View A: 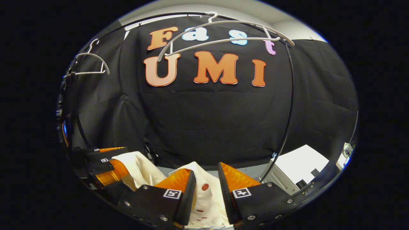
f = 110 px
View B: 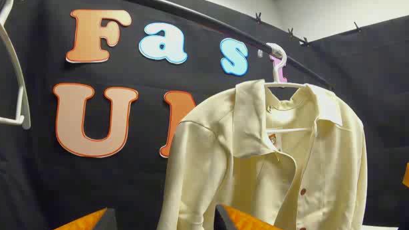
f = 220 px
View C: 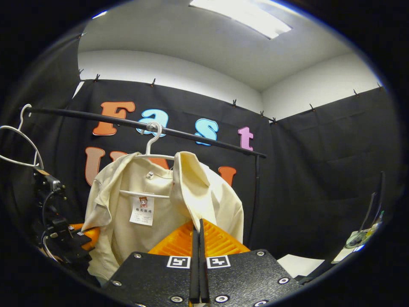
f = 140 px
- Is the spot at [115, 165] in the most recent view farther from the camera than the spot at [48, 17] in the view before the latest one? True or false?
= false
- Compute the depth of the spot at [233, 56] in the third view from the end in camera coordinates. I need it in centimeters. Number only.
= 76.4
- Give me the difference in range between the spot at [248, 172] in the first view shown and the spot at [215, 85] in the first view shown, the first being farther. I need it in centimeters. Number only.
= 21.1
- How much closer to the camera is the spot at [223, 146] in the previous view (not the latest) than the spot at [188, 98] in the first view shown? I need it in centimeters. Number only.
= 48.3
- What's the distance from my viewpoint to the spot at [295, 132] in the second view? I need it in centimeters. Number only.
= 37.5
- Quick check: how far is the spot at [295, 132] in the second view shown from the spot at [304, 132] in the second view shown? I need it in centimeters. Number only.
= 1.8
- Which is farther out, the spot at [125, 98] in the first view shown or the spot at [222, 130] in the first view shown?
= spot at [222, 130] in the first view shown
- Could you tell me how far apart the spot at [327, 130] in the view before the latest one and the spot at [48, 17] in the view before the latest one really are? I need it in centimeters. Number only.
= 107.5
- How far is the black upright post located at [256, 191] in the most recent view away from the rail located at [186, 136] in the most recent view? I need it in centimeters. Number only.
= 37.2
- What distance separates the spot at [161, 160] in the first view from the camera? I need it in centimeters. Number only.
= 101.6
